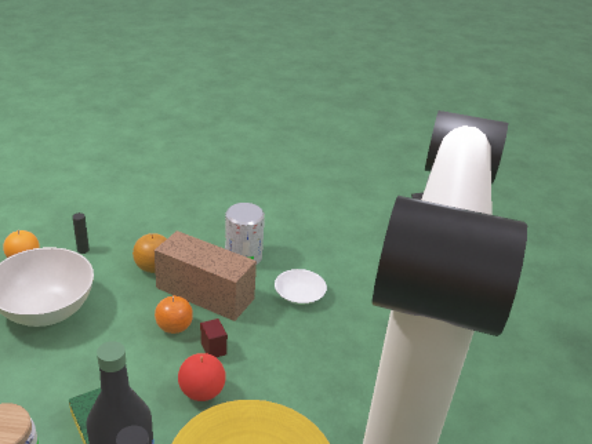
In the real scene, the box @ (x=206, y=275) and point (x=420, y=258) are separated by 77 cm, point to point.
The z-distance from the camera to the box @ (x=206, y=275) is 118 cm.
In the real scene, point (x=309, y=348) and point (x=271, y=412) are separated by 17 cm, point to point.
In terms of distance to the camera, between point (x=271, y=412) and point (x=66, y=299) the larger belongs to point (x=66, y=299).
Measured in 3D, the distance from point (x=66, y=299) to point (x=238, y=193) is 49 cm.
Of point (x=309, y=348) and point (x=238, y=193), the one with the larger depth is point (x=238, y=193).
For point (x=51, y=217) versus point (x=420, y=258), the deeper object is point (x=51, y=217).
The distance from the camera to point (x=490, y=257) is 44 cm.
